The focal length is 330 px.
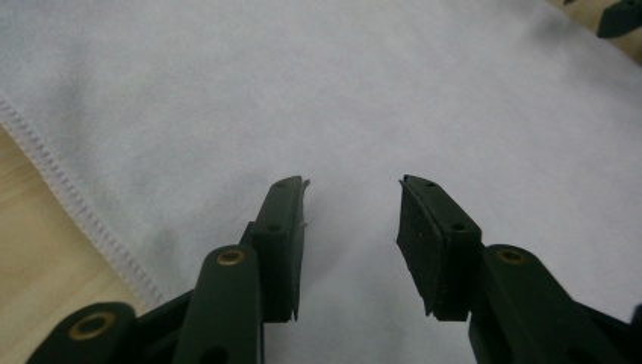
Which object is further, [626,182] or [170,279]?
[626,182]

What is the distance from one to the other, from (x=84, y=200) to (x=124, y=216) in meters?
0.016

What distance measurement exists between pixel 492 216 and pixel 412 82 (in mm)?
86

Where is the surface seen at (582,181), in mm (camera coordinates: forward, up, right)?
(189, 1, 151)

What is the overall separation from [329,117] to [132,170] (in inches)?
3.53

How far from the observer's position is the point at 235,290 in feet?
0.196

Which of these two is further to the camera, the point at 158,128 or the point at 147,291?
the point at 158,128

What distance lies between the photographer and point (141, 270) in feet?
0.373

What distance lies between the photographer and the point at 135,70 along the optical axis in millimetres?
151

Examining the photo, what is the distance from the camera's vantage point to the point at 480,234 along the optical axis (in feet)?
0.230

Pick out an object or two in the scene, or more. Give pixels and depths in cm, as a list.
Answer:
- towel (341,99): 17.0 cm

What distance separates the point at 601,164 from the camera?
0.660ft

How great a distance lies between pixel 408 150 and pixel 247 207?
0.084 meters

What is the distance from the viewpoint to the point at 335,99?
0.170 meters

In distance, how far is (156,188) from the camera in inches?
5.03

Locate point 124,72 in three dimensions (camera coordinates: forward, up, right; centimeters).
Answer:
(14.9, 5.0, -9.0)

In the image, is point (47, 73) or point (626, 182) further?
point (626, 182)

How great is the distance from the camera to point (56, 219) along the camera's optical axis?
0.376 feet
